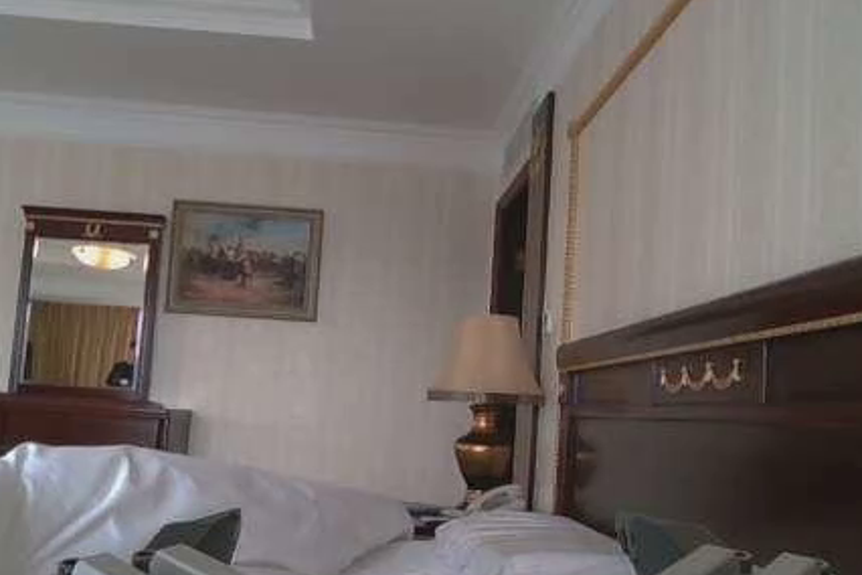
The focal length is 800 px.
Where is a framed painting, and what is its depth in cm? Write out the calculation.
Pixel: (247, 262)
Edges: (171, 256), (318, 265)
Size in pixels = √((318 - 171)² + (265 - 256)²) = 147 px
Real size ≈ 76.6 cm
Distance = focal length × real size / size in pixels = 800 × 76.6 / 147 = 416.9 cm
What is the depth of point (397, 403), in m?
4.121
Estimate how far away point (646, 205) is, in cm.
198.7
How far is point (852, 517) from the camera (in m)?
1.029
